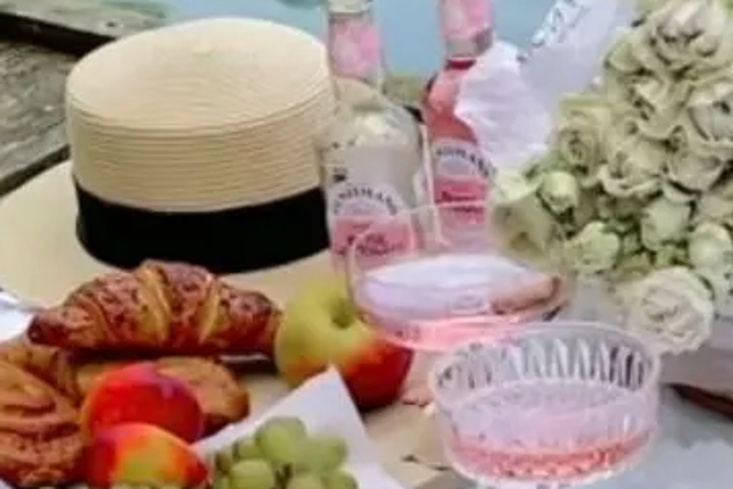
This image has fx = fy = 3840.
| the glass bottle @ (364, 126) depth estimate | 1.98 m |
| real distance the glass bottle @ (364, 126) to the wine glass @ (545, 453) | 0.37 m |
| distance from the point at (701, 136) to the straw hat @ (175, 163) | 0.50 m |
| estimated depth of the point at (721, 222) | 1.70 m |
